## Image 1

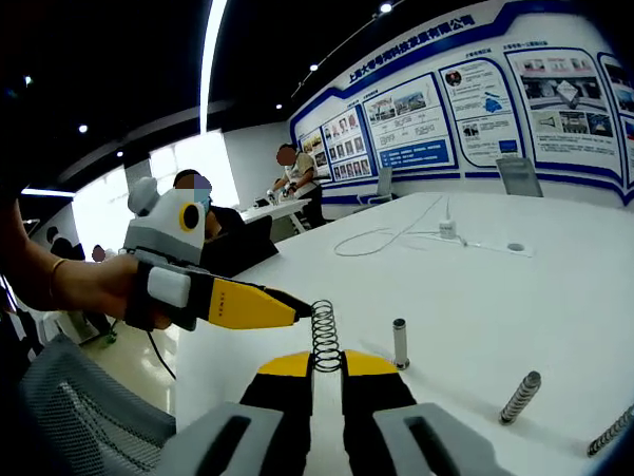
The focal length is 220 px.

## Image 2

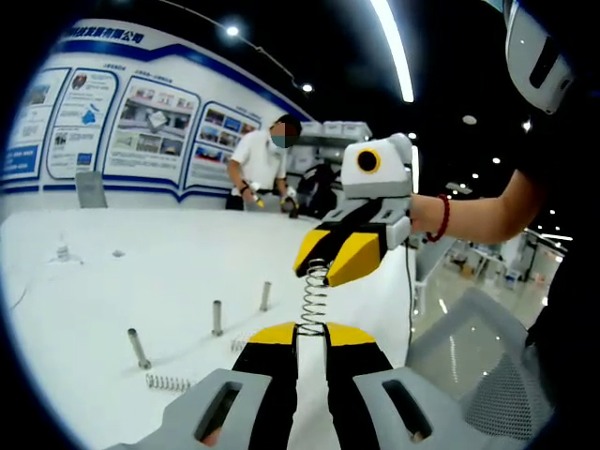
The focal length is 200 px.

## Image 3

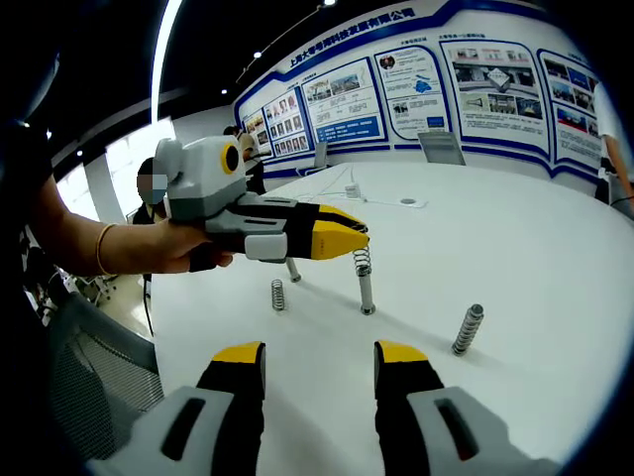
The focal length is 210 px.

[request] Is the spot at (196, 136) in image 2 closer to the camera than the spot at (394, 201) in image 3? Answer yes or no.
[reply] No.
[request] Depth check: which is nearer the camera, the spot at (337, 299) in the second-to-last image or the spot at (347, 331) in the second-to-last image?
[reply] The spot at (347, 331) in the second-to-last image.
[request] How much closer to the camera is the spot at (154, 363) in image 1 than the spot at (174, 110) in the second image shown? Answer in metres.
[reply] 0.20 m.
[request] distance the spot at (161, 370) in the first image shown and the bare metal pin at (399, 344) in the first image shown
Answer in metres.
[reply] Roughly 1.94 m.
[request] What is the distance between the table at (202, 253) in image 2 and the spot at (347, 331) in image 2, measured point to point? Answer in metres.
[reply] Roughly 0.52 m.
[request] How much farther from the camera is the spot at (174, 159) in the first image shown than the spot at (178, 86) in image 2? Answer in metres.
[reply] 2.31 m.
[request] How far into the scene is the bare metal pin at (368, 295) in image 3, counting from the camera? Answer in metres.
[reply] Roughly 0.21 m.
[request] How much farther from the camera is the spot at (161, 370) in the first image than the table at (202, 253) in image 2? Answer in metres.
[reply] 0.72 m.
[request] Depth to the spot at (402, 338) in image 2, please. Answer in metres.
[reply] Roughly 0.31 m.
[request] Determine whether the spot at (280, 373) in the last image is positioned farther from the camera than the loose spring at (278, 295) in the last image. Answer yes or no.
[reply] No.
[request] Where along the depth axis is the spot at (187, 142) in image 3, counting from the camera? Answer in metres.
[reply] Roughly 3.46 m.
